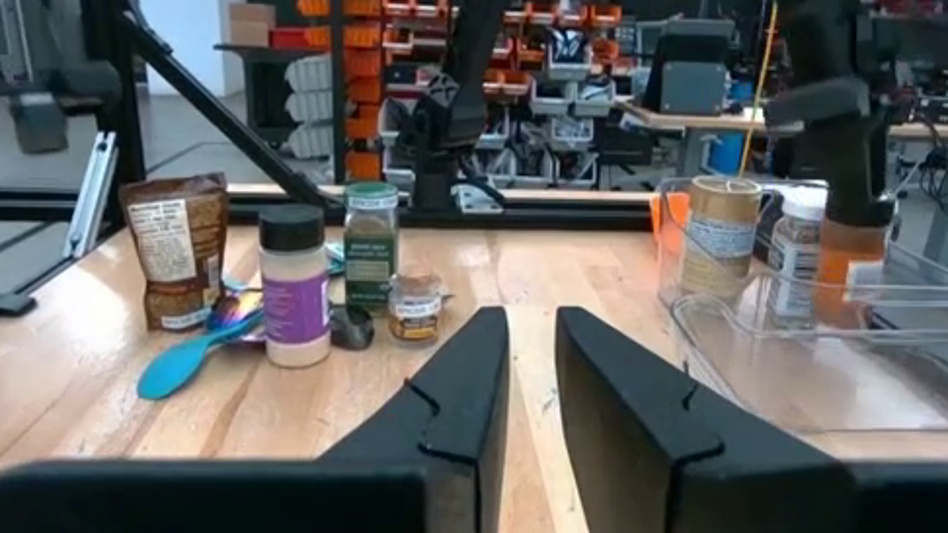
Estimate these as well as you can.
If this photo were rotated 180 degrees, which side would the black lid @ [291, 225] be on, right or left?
Right.
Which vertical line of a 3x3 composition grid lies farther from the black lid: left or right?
Right.
